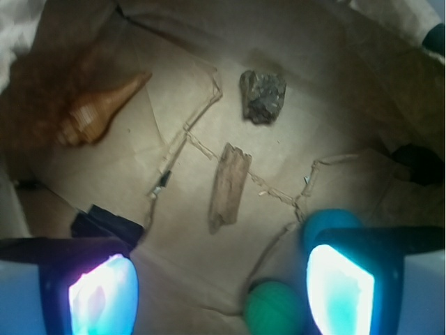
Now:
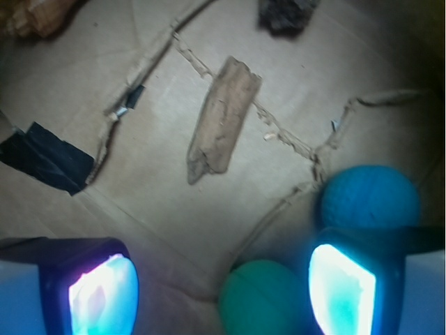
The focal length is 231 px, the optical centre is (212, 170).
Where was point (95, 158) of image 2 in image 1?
[143, 225]
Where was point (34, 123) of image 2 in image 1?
[93, 205]
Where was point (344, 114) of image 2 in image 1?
[312, 171]
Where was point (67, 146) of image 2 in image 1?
[121, 219]
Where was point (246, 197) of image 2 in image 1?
[252, 237]
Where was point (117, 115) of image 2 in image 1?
[155, 193]
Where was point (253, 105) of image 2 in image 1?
[248, 173]
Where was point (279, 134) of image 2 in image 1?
[268, 191]
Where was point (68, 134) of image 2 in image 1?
[120, 210]
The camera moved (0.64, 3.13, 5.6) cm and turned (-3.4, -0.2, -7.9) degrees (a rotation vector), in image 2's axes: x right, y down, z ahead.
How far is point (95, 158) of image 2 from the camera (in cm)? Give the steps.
Same point in image 1: (143, 225)
Lens distortion: small
With the camera's turn undone = (143, 225) rotated by (3.4, 0.2, 7.9) degrees = (139, 201)
Disparity in x = 139 - 95 = 44 px
Pixels from centre = 139 - 212 = -73 px
Depth = (focal length * move right - pixels from centre * move ahead) / disparity = (231 * 0.64 - (-73) * 5.6) / 44 = (147.84 - (-408.8)) / 44 = 556.64 / 44 = 12.7 cm
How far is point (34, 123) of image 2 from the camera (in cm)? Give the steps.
Same point in image 1: (93, 205)
Lens distortion: too large to triangulate
Depth ~ 12.8 cm
